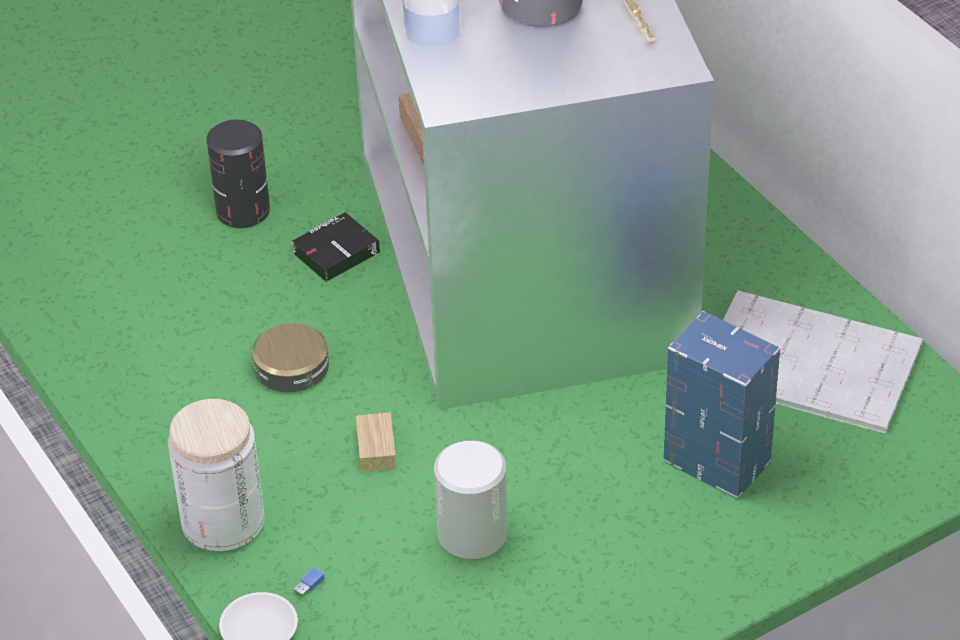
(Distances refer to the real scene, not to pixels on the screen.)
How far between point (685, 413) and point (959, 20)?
7.778 feet

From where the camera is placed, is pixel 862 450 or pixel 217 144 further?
pixel 217 144

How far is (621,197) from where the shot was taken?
2559 mm

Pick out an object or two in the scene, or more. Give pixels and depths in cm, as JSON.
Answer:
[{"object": "jar", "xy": [216, 475], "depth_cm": 248.7}]

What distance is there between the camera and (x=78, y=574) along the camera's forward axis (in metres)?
2.385

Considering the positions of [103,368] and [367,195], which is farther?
[367,195]

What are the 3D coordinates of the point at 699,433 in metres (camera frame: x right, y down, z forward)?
(0.232, 0.120, 2.582)

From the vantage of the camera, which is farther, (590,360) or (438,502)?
(590,360)

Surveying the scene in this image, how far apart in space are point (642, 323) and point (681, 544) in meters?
0.268

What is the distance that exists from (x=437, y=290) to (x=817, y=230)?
60.9 centimetres

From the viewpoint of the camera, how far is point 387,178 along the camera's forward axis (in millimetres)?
2976

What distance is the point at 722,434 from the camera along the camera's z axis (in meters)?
2.558

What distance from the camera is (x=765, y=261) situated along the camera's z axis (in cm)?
287.9

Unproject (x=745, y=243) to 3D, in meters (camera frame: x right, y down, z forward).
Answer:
(0.316, -0.091, 2.902)

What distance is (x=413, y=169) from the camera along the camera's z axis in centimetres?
268.8

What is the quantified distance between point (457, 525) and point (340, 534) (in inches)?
5.61

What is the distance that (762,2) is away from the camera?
288.7 cm

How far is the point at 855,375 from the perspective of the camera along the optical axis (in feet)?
8.941
